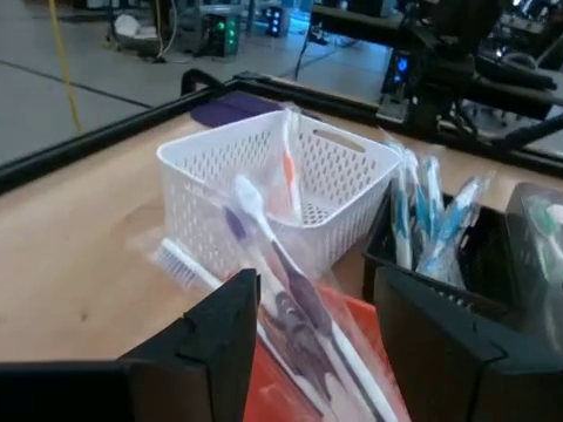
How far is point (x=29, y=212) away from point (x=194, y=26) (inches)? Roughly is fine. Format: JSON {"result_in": 192}
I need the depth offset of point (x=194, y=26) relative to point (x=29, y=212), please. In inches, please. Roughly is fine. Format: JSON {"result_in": 168}
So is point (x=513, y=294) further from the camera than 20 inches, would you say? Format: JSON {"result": false}
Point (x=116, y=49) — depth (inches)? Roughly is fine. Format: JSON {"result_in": 166}
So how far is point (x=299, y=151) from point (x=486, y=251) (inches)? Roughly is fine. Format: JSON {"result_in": 8}
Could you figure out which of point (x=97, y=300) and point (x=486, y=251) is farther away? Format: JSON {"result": "point (x=486, y=251)"}
